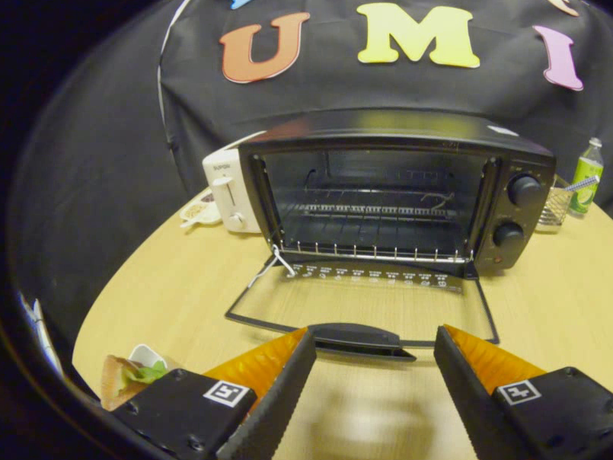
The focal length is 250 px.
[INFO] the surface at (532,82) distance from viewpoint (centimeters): 33
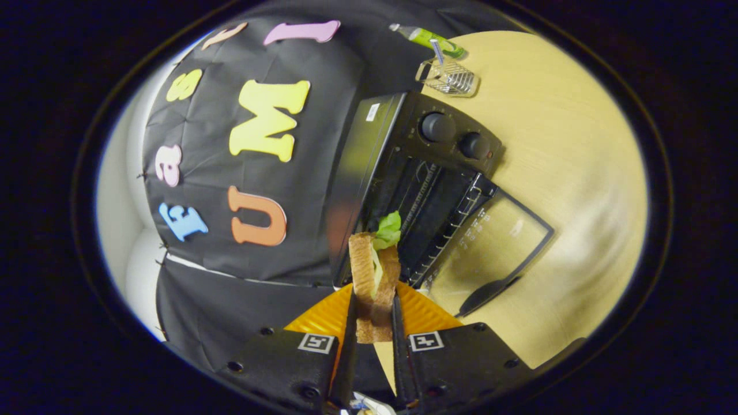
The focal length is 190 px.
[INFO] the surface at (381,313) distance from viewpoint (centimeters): 11
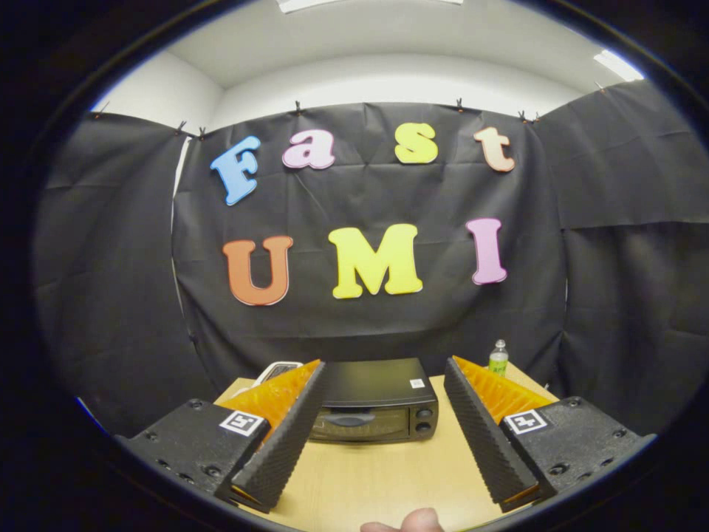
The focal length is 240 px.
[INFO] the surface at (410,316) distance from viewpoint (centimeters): 87
